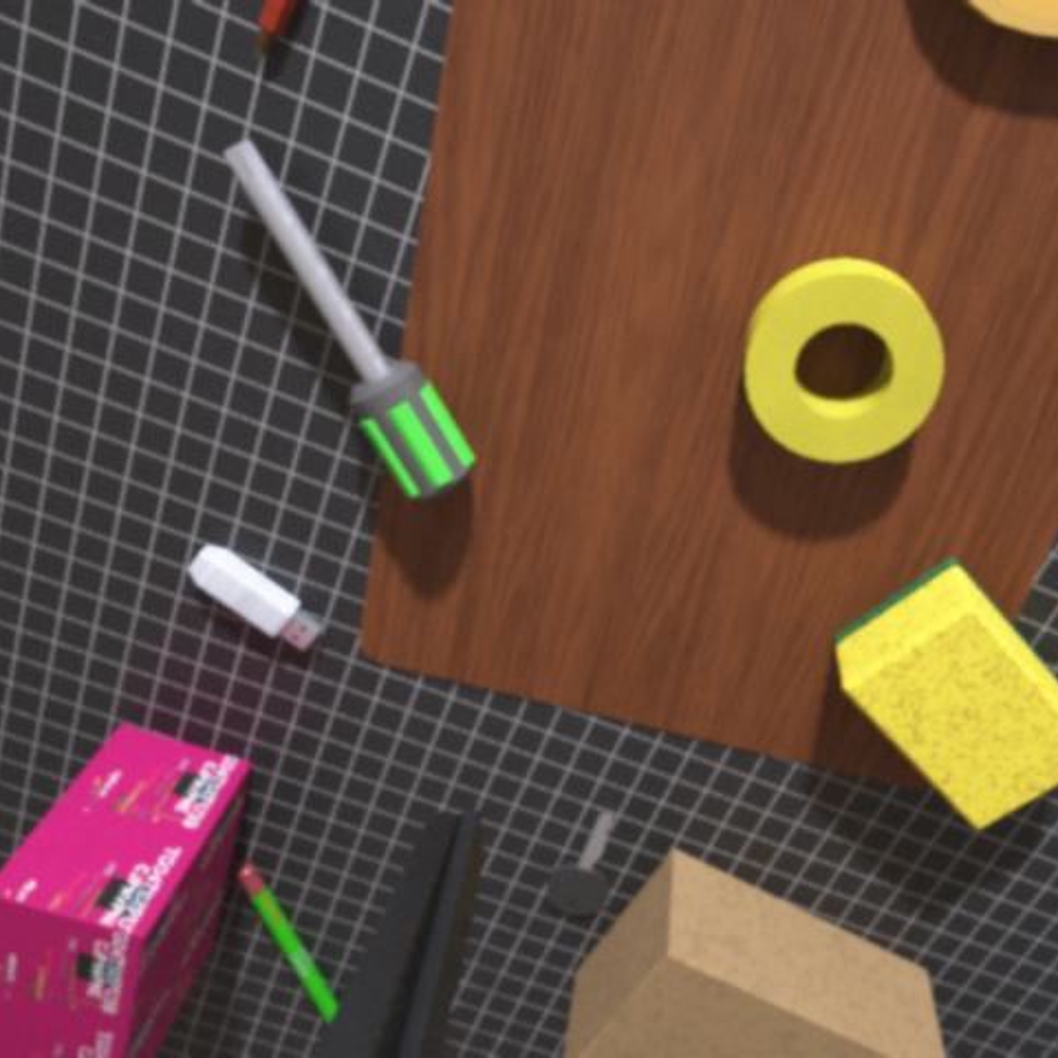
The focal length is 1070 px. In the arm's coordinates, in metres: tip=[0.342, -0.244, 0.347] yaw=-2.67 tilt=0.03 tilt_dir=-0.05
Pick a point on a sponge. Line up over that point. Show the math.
Sponge: pixel (964, 695)
Spot straight below the gripper: (752, 285)
Error right in the picture ≈ 0.081 m
Error up in the picture ≈ -0.134 m
Picture right, in the arm's axes = (cos(yaw), sin(yaw)) = (cos(-2.67), sin(-2.67)) = (-0.891, -0.454)
Picture up, in the arm's axes = (-sin(yaw), cos(yaw)) = (0.454, -0.891)
Move = error right × picture right + error up × picture up = 0.081 × (-0.891, -0.454) + (-0.134) × (0.454, -0.891) = (-0.133, 0.083) m
New position = tip + move = (0.342, -0.244) + (-0.133, 0.083) = (0.209, -0.161) m
Length of the move = √((-0.133)² + 0.083²) = 0.157 m
Lined up already (within 0.02 m)? 0.157 ≥ 0.02, so no
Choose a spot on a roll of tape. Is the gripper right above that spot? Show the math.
Roll of tape: pixel (867, 408)
Spot straight below the gripper: (752, 285)
Error right in the picture ≈ 0.039 m
Error up in the picture ≈ -0.036 m
Picture right, in the arm's axes = (cos(yaw), sin(yaw)) = (cos(-2.67), sin(-2.67)) = (-0.891, -0.454)
Picture up, in the arm's axes = (-sin(yaw), cos(yaw)) = (0.454, -0.891)
Move = error right × picture right + error up × picture up = 0.039 × (-0.891, -0.454) + (-0.036) × (0.454, -0.891) = (-0.051, 0.014) m
New position = tip + move = (0.342, -0.244) + (-0.051, 0.014) = (0.291, -0.230) m
Length of the move = √((-0.051)² + 0.014²) = 0.053 m
Lined up (within 0.02 m)? 0.053 ≥ 0.02, so no
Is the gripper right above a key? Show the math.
Key: pixel (580, 878)
Spot straight below the gripper: (752, 285)
Error right in the picture ≈ -0.061 m
Error up in the picture ≈ -0.263 m
Picture right, in the arm's axes = (cos(yaw), sin(yaw)) = (cos(-2.67), sin(-2.67)) = (-0.891, -0.454)
Picture up, in the arm's axes = (-sin(yaw), cos(yaw)) = (0.454, -0.891)
Move = error right × picture right + error up × picture up = -0.061 × (-0.891, -0.454) + (-0.263) × (0.454, -0.891) = (-0.065, 0.262) m
New position = tip + move = (0.342, -0.244) + (-0.065, 0.262) = (0.277, 0.018) m
Length of the move = √((-0.065)² + 0.262²) = 0.270 m
Lined up (within 0.02 m)? 0.270 ≥ 0.02, so no
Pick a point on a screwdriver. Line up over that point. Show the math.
Screwdriver: pixel (389, 386)
Spot straight below the gripper: (752, 285)
Error right in the picture ≈ -0.117 m
Error up in the picture ≈ -0.031 m
Picture right, in the arm's axes = (cos(yaw), sin(yaw)) = (cos(-2.67), sin(-2.67)) = (-0.891, -0.454)
Picture up, in the arm's axes = (-sin(yaw), cos(yaw)) = (0.454, -0.891)
Move = error right × picture right + error up × picture up = -0.117 × (-0.891, -0.454) + (-0.031) × (0.454, -0.891) = (0.090, 0.081) m
New position = tip + move = (0.342, -0.244) + (0.090, 0.081) = (0.432, -0.163) m
Length of the move = √(0.090² + 0.081²) = 0.121 m
Lined up already (within 0.02 m)? 0.121 ≥ 0.02, so no
